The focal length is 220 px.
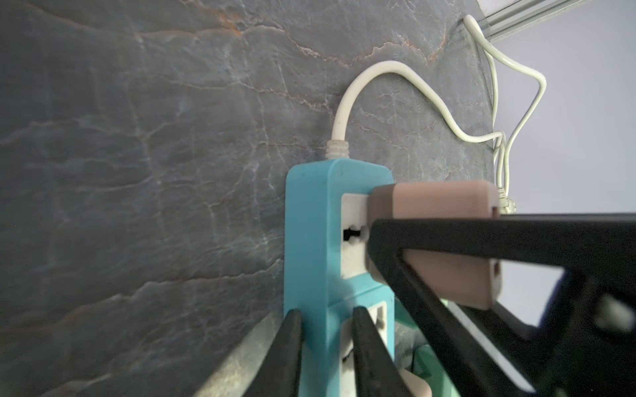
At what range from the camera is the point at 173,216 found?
80mm

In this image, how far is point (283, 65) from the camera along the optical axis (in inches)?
4.38

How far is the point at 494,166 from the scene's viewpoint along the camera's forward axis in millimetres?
400

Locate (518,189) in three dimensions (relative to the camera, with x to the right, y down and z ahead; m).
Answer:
(0.361, -0.010, 0.411)

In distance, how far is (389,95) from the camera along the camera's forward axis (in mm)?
175

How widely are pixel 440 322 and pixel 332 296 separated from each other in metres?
0.037

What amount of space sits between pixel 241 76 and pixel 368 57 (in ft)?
0.328

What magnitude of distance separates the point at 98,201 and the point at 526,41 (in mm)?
627

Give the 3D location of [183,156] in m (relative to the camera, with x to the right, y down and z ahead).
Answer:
(-0.051, -0.013, 0.082)

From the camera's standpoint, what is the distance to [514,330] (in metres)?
0.088

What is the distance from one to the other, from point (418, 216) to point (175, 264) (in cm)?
9.0

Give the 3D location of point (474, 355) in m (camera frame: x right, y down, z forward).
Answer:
(0.044, 0.043, 0.064)

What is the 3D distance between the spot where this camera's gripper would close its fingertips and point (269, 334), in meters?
0.028

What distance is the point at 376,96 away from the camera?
0.163 m

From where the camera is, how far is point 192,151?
84 millimetres

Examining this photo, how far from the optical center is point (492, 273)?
0.229 ft

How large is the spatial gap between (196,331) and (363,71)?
0.160 meters

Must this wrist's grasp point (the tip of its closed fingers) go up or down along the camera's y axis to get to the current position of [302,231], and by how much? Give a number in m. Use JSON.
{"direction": "up", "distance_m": 0.037}

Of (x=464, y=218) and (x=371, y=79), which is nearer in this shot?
(x=464, y=218)

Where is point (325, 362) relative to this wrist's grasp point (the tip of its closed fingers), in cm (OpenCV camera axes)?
(0.2, 0.7, -1.2)

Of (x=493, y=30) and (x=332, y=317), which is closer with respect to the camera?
(x=332, y=317)

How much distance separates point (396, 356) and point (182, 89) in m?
0.210

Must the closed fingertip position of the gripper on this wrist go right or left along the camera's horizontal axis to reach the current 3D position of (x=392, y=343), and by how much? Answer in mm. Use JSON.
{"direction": "right", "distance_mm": 38}

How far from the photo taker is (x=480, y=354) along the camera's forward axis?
6.5cm

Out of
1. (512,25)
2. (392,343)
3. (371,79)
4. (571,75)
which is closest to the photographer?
(392,343)

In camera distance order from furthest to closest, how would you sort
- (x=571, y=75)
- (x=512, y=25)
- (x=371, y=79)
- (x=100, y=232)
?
(x=512, y=25) > (x=571, y=75) > (x=371, y=79) > (x=100, y=232)

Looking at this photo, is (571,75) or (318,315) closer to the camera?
(318,315)
